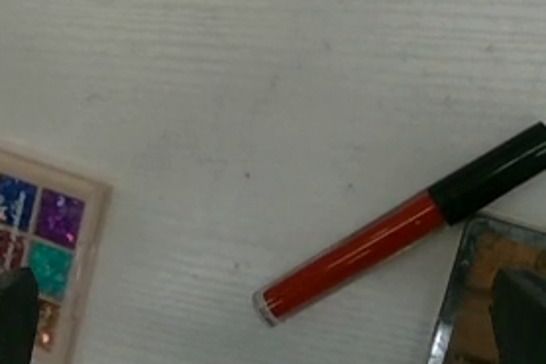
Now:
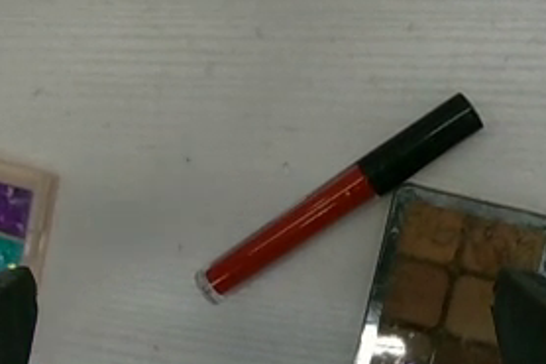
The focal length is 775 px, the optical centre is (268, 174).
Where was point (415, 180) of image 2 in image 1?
[489, 210]
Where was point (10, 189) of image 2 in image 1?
[62, 198]
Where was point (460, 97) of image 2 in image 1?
[541, 126]
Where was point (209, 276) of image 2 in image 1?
[266, 297]
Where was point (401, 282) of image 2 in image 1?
[469, 316]
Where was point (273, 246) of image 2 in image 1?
[336, 272]
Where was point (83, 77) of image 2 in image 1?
[141, 85]
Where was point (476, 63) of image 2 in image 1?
out of view
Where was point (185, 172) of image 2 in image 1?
[244, 188]
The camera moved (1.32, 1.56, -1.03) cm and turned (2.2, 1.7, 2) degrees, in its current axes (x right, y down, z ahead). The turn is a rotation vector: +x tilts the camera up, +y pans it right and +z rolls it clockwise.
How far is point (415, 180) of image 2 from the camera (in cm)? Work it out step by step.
Match in image 1: (489, 210)
Lens distortion: small
With the camera's turn undone = (489, 210) rotated by (-2.2, -1.7, -2) degrees = (466, 232)
Shift in y = 232 - 180 = 52 px
Pixels from centre = 232 - 174 = 58 px
Depth = (focal length * move down - pixels from centre * move ahead) / shift = (775 * 1.56 - 58 * (-1.03)) / 52 = (1209 - (-59.74)) / 52 = 1268.74 / 52 = 24.4 cm
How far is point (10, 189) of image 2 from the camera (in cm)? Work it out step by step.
Match in image 1: (62, 198)
Lens distortion: small
With the camera's turn undone = (62, 198) rotated by (-2.2, -1.7, -2) degrees = (38, 236)
Shift in y = 236 - 189 = 47 px
Pixels from centre = 236 - 174 = 62 px
Depth = (focal length * move down - pixels from centre * move ahead) / shift = (775 * 1.56 - 62 * (-1.03)) / 47 = (1209 - (-63.86)) / 47 = 1272.86 / 47 = 27.1 cm
